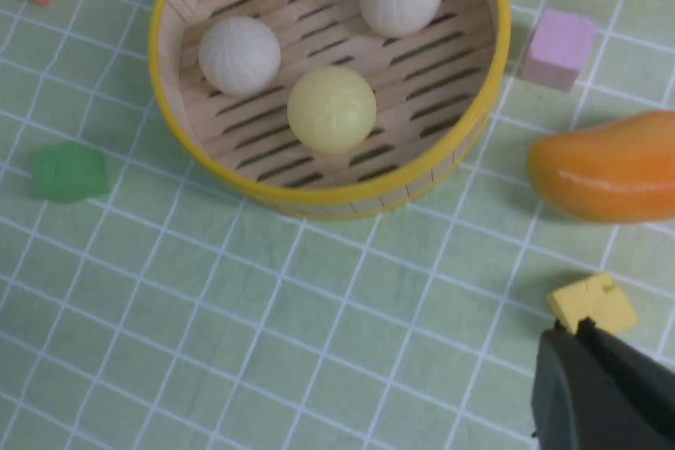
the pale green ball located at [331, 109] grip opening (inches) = 2
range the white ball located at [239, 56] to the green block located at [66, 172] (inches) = 6
